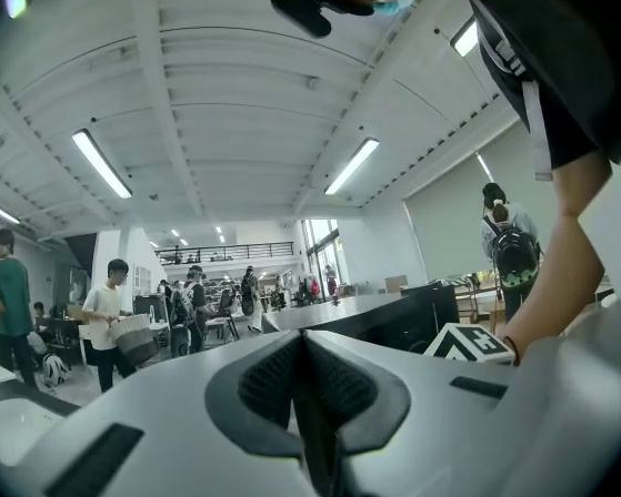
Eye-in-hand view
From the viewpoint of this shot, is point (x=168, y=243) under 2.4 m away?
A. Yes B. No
B
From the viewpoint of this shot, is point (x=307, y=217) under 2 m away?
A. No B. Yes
A
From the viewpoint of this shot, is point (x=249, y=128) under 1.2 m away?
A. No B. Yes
A
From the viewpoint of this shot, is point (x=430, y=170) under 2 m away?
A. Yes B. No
B
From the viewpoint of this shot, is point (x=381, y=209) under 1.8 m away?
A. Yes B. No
B
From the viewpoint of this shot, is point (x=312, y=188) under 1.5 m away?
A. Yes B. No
B
